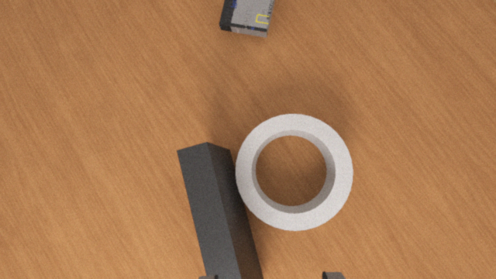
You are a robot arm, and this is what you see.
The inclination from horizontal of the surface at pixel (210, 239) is 0 degrees.
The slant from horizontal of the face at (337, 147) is 0 degrees.
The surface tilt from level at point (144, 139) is 0 degrees.
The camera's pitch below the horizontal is 82 degrees.
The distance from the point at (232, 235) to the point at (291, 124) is 4 in.
